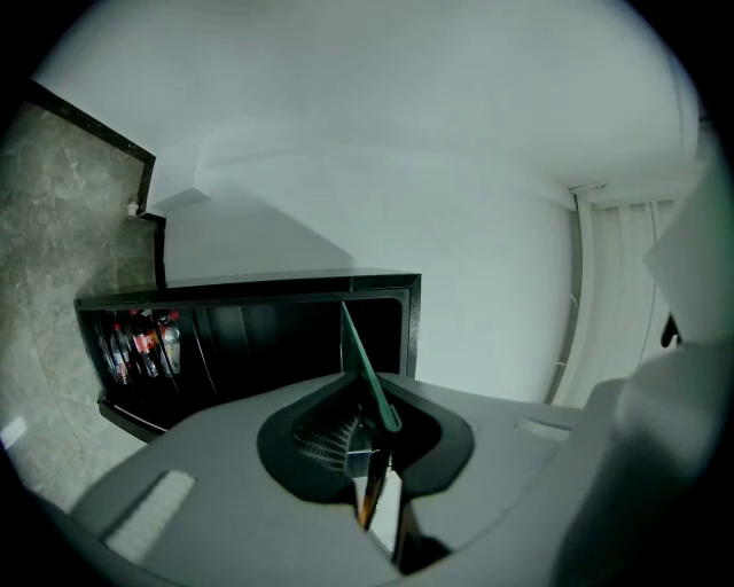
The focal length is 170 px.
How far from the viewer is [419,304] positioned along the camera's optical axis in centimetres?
26.6

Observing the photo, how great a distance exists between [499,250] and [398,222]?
1.829ft

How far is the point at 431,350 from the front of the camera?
2.412ft

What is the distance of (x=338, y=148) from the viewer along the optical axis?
563 millimetres

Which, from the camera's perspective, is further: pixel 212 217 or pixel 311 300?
pixel 212 217

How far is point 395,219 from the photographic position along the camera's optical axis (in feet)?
2.11

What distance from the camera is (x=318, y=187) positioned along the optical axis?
585 mm

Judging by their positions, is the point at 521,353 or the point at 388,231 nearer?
the point at 388,231

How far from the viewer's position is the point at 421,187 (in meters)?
0.64

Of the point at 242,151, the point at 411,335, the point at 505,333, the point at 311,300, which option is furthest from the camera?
the point at 505,333

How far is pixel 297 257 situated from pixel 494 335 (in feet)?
3.42

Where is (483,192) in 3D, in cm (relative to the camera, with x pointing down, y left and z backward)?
(-48.2, -57.1, -67.4)

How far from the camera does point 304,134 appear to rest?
527mm

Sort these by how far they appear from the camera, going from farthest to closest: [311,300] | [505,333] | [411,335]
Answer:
[505,333] > [411,335] > [311,300]

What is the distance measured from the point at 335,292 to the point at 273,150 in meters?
0.71

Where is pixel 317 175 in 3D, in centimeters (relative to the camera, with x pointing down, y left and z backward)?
(-44.1, 18.4, -57.5)

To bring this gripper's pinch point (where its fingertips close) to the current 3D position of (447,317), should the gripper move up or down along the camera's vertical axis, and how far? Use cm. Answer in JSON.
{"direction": "down", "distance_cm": 6.2}

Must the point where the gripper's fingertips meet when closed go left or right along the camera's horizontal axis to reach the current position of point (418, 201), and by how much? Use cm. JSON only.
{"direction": "right", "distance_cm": 20.7}

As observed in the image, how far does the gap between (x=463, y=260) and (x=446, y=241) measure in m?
0.12

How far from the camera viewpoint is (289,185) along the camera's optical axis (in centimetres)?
56.6

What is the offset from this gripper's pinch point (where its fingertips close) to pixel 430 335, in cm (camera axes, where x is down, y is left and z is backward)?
(14.1, -28.0, -61.6)

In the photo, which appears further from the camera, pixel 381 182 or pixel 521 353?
pixel 521 353

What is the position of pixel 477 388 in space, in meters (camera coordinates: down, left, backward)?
(0.568, -0.657, -0.832)

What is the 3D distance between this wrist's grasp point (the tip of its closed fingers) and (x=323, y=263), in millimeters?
568

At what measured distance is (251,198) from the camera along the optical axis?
0.55m

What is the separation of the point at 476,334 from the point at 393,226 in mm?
664

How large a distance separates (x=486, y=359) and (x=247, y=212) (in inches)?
53.00
